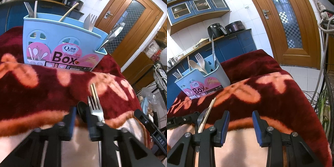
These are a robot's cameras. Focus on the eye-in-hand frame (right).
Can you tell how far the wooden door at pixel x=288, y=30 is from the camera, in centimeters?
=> The wooden door at pixel x=288, y=30 sits about 101 cm away.
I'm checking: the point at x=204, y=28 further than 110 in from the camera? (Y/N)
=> N
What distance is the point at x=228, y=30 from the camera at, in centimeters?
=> 120 cm.
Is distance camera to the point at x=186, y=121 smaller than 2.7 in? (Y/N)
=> N
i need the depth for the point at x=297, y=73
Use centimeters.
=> About 115 cm from the camera.
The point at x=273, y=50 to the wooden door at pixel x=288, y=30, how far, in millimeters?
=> Estimated: 457 mm.
